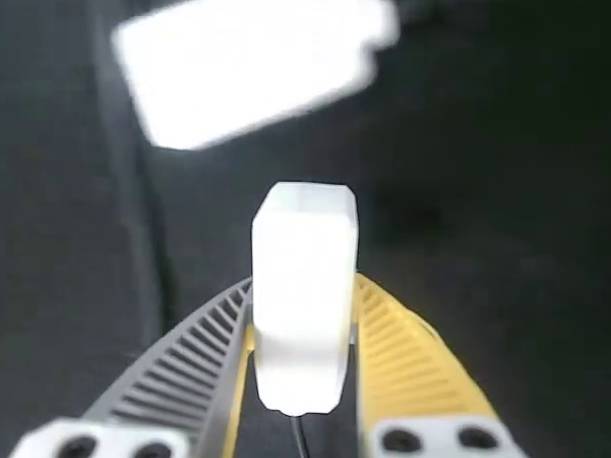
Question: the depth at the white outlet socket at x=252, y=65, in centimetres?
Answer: 10.5 cm

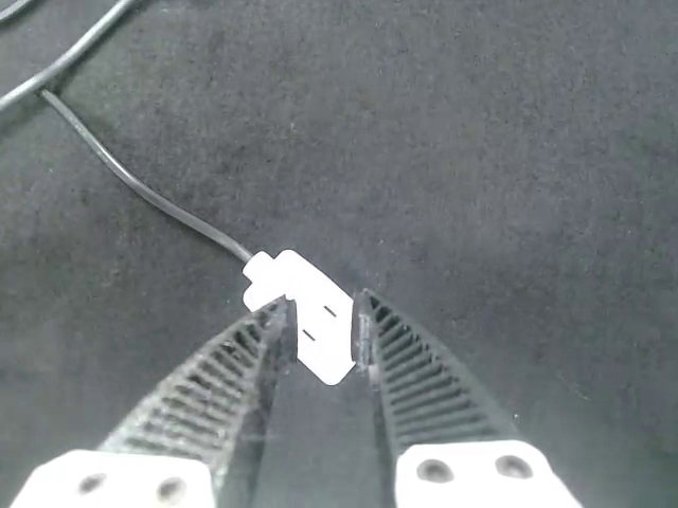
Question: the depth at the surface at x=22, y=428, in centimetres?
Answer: 19.3 cm

